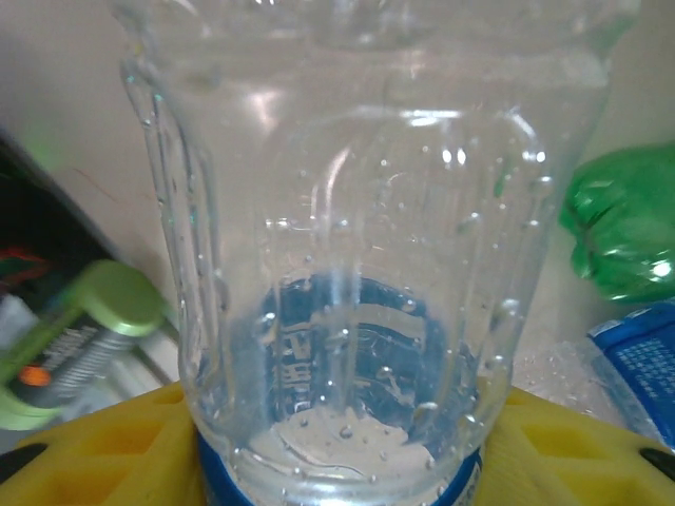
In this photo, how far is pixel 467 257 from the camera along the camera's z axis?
23.3cm

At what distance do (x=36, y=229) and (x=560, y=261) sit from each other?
0.32 meters

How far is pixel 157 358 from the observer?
0.27 m

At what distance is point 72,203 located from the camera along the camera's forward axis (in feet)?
0.89

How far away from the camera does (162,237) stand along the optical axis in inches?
10.16

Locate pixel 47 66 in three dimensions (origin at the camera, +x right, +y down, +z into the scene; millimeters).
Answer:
(-186, -121, 266)

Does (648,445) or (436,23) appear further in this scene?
(436,23)

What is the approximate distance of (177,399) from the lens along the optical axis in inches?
3.18

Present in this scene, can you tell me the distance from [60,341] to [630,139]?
306 mm

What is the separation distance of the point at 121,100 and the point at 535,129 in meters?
0.24

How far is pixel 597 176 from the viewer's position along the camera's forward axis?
160 millimetres

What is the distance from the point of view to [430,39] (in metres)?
0.22

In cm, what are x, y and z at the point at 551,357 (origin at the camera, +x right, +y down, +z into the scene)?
(11.0, 5.4, 21.1)

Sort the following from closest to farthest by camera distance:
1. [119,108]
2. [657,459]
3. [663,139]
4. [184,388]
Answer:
1. [657,459]
2. [184,388]
3. [663,139]
4. [119,108]

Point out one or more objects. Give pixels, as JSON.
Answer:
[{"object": "clear bottle", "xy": [338, 264]}]

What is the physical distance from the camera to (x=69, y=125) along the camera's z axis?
0.875ft

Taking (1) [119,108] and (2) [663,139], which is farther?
(1) [119,108]

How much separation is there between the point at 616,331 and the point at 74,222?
31.0cm
